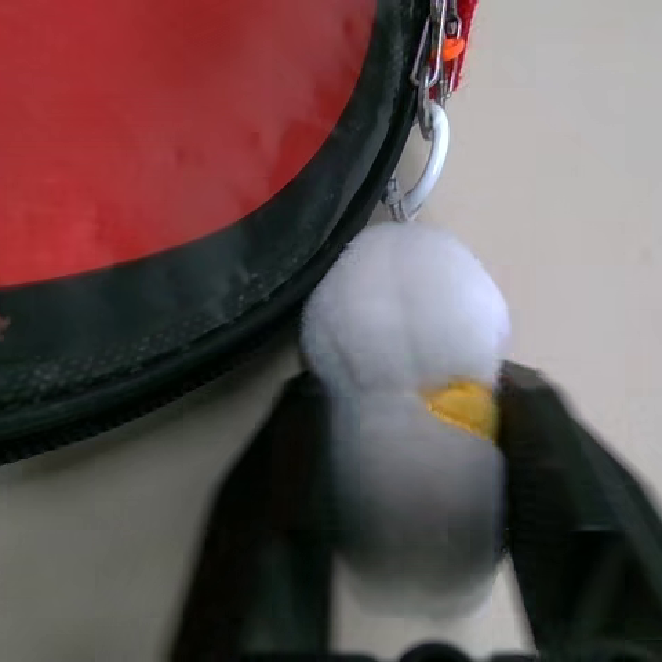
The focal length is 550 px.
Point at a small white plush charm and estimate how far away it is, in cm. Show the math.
Location: (407, 324)
Edges: (398, 610), (408, 224)
Apparent size = √((408 - 398)² + (610 - 224)²) = 386 px
Physical size ≈ 5.9 cm
Distance from the camera = focal length × physical size / apparent size = 550 × 5.9 / 386 = 8.4 cm
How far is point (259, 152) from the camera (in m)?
0.098
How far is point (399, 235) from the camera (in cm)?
8.7
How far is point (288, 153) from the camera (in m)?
0.101
